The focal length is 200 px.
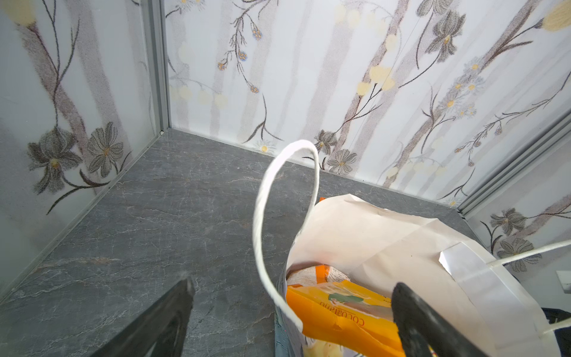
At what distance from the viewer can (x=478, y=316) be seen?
220mm

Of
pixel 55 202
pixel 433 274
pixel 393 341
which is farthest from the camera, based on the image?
pixel 55 202

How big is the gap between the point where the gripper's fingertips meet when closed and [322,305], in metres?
0.120

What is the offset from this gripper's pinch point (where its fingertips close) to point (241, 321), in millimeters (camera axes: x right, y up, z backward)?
(-81, -169, -227)

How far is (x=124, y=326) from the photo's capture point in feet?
0.901

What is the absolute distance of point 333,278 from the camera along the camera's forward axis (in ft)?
1.028

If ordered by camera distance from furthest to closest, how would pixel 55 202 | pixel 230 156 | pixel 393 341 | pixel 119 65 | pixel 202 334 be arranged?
pixel 230 156 > pixel 119 65 > pixel 55 202 > pixel 202 334 > pixel 393 341

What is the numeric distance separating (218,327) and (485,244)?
98.3 cm

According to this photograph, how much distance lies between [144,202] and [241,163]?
0.828 ft

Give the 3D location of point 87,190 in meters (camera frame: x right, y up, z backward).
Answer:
(-0.415, -0.026, -0.403)

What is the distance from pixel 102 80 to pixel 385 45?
64.3cm

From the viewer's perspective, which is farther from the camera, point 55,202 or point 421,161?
point 421,161

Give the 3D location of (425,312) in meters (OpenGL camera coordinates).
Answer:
(0.049, -0.046, -0.072)

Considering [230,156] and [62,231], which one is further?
[230,156]

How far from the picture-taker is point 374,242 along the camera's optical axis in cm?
25.8

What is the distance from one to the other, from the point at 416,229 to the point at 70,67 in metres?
0.550

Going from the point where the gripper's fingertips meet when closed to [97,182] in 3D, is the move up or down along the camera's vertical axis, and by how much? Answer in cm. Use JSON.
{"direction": "up", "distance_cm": 3.9}

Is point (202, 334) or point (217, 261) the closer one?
point (202, 334)

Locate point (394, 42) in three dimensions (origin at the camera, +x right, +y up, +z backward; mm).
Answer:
(266, 327, -518)

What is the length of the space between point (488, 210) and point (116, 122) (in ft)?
4.073

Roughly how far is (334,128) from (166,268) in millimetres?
560

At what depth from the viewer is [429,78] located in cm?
57.3

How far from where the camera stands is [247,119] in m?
0.629

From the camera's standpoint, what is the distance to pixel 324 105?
0.614m

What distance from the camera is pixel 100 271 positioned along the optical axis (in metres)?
0.308

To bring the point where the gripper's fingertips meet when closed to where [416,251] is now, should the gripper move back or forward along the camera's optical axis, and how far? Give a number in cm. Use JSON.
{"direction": "forward", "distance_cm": 15.6}

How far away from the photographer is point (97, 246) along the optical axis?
0.330 meters
